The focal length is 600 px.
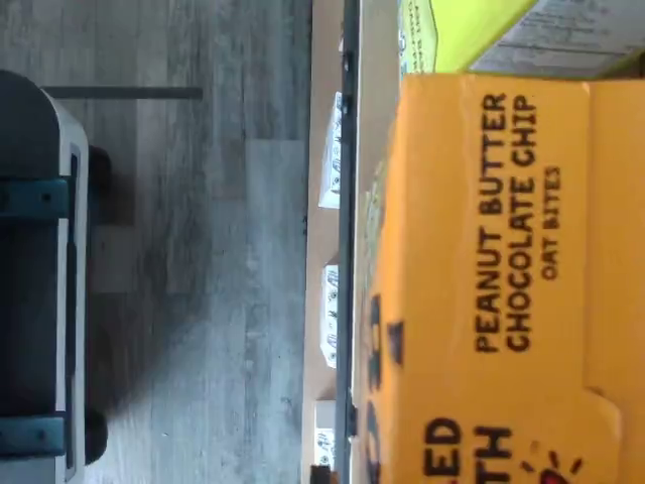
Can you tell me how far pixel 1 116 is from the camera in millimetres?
630

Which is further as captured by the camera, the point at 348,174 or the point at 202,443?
the point at 202,443

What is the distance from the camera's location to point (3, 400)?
2.031 feet

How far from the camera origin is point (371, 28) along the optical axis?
0.261 m

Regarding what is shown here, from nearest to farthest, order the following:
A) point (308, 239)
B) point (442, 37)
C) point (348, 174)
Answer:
point (442, 37) → point (348, 174) → point (308, 239)

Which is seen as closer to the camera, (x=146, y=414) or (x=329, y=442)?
(x=329, y=442)

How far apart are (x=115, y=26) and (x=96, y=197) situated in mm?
303

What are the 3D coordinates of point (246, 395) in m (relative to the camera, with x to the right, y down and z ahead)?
(-0.133, 0.224, 0.957)

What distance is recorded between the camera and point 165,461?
0.945 metres

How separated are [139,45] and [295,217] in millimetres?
368

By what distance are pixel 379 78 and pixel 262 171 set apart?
0.731 m

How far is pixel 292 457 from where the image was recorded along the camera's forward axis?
0.958 meters

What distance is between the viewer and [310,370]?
897 mm

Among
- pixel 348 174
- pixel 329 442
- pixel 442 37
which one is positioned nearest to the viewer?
pixel 442 37

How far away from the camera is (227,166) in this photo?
0.974 m

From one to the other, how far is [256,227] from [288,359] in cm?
21.7

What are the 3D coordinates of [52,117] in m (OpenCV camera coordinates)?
(-0.288, -0.140, 0.634)

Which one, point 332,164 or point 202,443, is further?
point 202,443

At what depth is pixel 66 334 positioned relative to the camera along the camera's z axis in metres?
0.647

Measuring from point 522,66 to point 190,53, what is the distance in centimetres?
88.4

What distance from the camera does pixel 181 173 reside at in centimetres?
96.9

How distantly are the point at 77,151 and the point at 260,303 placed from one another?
1.264ft

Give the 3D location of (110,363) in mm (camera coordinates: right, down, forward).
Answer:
(-342, 171, 948)
